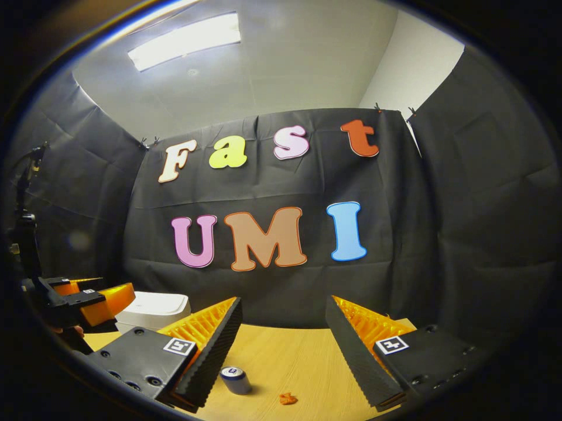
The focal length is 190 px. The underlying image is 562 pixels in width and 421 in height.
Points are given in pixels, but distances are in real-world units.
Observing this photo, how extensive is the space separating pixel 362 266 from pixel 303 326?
39.6cm

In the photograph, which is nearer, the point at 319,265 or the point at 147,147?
the point at 319,265

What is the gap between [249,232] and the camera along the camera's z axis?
2.763 ft

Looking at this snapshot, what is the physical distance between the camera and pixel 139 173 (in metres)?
1.213

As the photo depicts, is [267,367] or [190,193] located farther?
[190,193]

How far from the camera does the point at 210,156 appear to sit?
1.072m

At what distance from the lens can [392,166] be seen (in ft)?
2.831

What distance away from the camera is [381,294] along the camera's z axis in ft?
2.163

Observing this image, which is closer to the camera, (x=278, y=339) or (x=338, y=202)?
(x=278, y=339)

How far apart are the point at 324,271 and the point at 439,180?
79.1 centimetres

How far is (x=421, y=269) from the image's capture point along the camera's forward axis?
2.146 ft

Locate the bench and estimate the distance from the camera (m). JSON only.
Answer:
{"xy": [291, 362], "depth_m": 0.412}

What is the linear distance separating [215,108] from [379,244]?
2180 mm

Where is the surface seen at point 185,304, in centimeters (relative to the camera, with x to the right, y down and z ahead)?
(-24.7, 26.5, 39.1)

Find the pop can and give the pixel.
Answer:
[235, 379]

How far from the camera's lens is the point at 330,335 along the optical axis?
23.37 inches

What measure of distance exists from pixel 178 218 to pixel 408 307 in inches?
49.81

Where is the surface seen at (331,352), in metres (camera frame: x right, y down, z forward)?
(0.173, 0.531, 0.457)

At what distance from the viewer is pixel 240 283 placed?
0.791 metres
